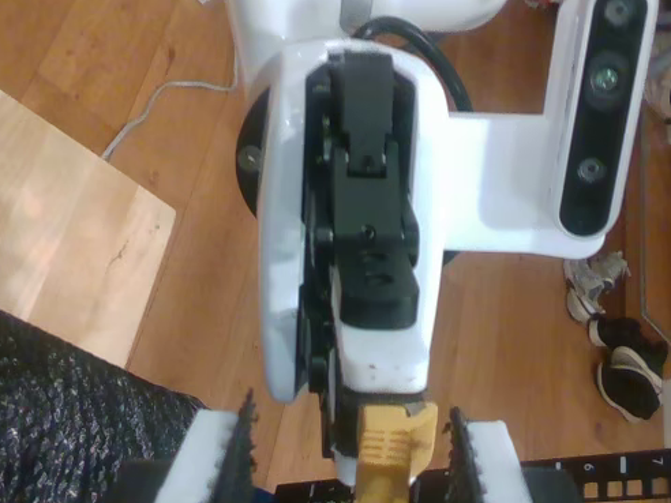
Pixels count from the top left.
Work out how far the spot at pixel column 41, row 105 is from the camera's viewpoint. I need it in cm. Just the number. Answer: 152.6
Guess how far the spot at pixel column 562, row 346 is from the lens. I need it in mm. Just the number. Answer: 2790
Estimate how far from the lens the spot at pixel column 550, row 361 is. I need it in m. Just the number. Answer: 2.713
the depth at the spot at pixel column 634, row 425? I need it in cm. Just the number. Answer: 308.3
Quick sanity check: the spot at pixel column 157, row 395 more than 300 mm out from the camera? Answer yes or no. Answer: yes
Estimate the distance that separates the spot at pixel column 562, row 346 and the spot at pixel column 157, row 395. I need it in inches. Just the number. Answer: 94.3
